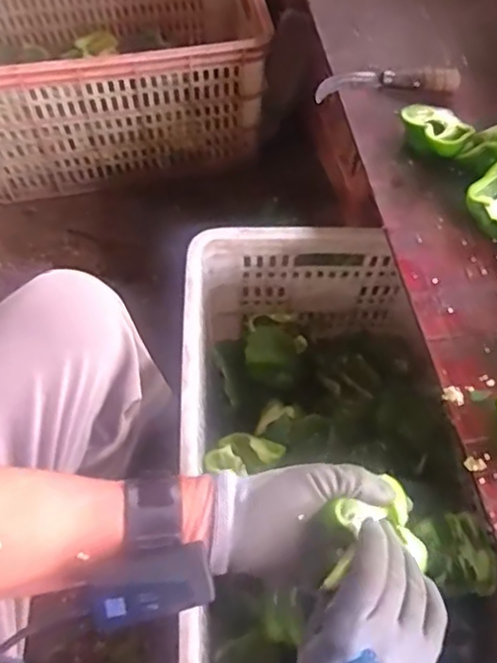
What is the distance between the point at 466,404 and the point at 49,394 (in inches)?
14.88

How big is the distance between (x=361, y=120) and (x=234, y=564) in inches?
22.28

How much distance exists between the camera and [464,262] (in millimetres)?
667

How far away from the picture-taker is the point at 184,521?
41.8 cm

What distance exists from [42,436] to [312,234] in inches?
16.77

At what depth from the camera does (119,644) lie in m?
0.84

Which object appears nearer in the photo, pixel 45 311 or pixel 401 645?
pixel 401 645

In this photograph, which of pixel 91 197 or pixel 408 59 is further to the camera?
pixel 91 197

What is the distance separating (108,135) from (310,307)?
532 millimetres

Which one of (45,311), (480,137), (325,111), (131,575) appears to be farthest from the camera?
(325,111)

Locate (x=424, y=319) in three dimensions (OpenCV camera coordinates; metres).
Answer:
(0.183, -0.014, 0.629)

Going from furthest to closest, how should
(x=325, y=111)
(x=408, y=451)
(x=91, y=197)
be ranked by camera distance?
(x=91, y=197) → (x=325, y=111) → (x=408, y=451)

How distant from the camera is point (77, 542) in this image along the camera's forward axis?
39.6 centimetres

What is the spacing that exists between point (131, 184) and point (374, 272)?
2.078 ft

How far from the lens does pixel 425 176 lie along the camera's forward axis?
2.409ft

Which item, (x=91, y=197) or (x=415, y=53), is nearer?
(x=415, y=53)

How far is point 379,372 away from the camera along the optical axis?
0.95 meters

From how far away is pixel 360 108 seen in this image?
774mm

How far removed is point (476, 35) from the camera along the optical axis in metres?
0.89

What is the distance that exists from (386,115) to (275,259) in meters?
0.24

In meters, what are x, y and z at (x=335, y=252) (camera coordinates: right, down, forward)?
(0.115, -0.105, 0.794)

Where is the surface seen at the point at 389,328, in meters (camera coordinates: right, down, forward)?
(0.229, -0.007, 0.987)

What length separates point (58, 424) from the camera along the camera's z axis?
477 mm
